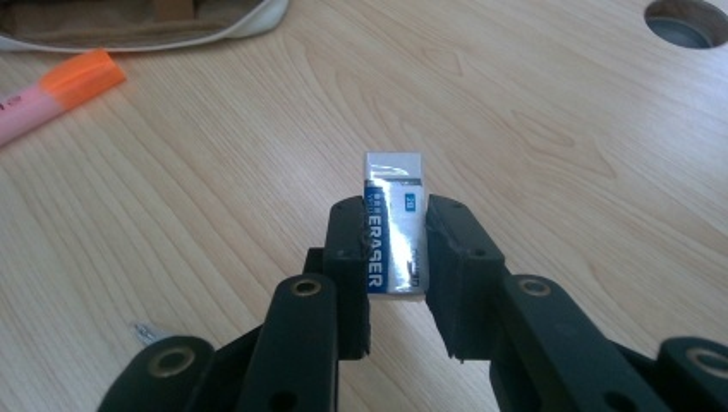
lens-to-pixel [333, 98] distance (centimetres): 22
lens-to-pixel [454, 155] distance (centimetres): 20
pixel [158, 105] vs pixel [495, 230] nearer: pixel [495, 230]
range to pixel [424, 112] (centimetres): 21
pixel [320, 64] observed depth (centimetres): 23
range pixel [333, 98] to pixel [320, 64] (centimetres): 3
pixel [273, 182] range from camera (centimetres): 19
